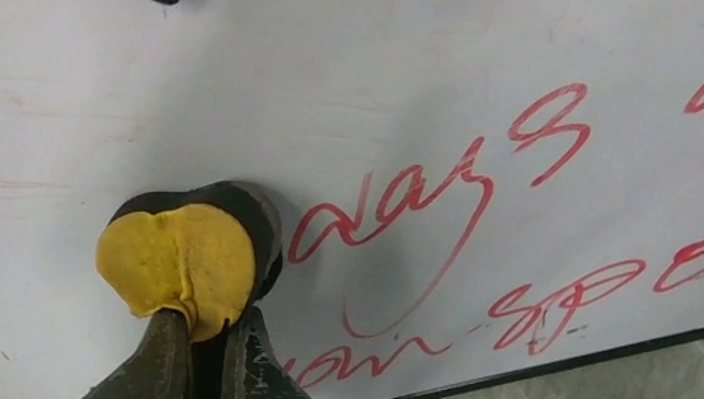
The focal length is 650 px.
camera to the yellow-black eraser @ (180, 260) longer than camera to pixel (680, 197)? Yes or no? no
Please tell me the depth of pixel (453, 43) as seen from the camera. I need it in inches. about 4.8 inches
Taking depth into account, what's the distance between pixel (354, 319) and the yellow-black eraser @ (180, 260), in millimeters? about 67 millimeters
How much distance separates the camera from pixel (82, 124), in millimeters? about 117 millimeters
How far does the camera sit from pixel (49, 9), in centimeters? about 10.1 centimeters
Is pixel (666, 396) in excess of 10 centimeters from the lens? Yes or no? yes
